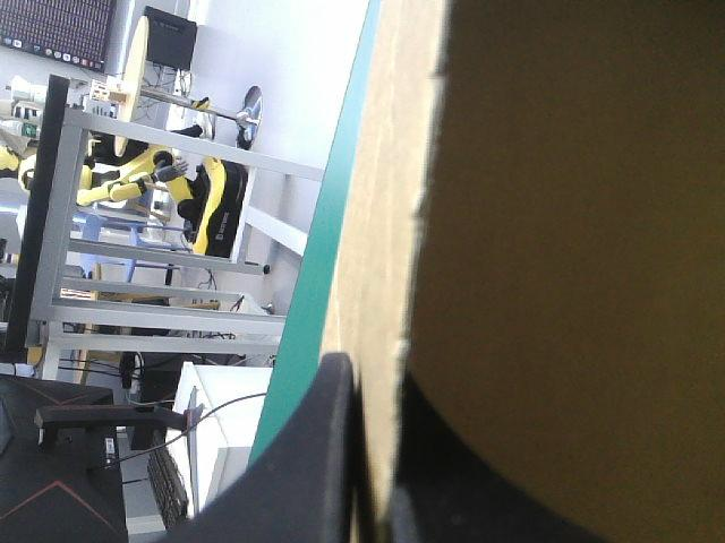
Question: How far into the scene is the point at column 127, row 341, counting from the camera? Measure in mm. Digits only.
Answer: 2013

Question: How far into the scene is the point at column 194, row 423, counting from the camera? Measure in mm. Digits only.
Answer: 1611

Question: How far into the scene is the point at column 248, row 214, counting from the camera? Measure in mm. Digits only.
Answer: 3243

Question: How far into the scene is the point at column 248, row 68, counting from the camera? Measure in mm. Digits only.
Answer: 3801

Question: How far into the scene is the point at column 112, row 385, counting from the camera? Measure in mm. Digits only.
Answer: 2392

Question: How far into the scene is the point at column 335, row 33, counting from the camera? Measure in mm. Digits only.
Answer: 2660

